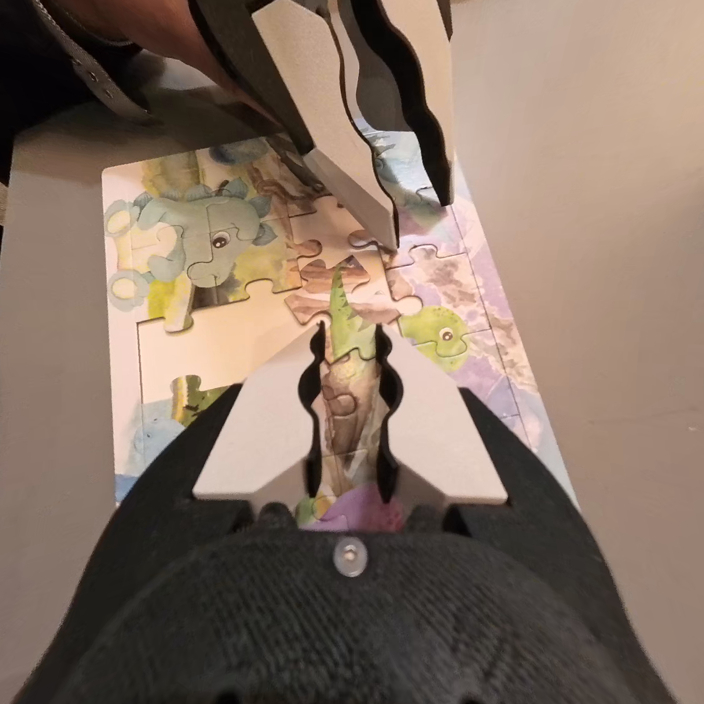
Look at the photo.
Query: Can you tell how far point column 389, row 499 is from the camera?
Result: 140 mm
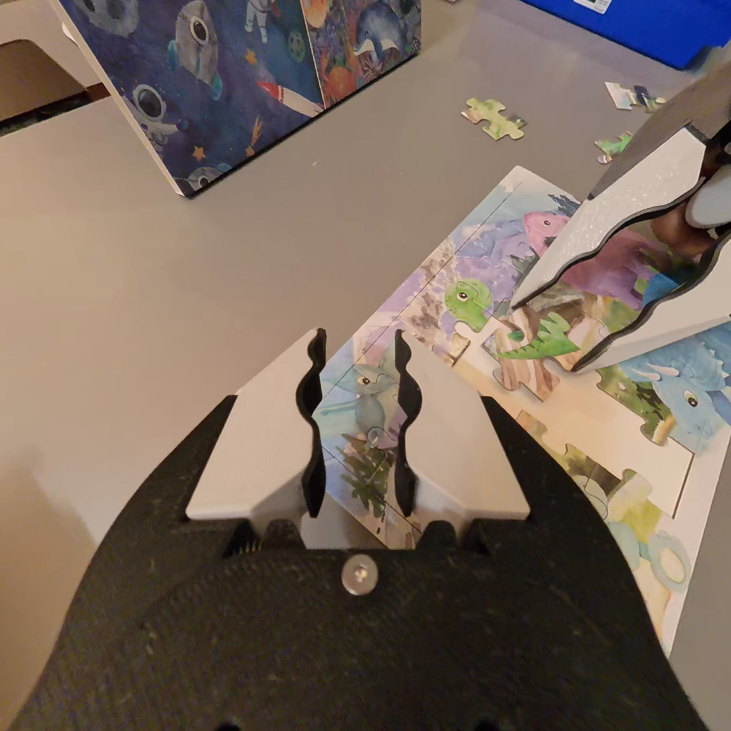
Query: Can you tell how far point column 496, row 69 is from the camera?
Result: 324 mm
